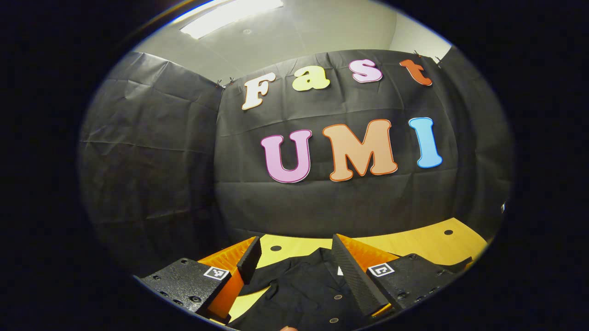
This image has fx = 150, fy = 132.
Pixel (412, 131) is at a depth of 0.517m.
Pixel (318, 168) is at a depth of 0.685m.
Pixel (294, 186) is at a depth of 0.724m.
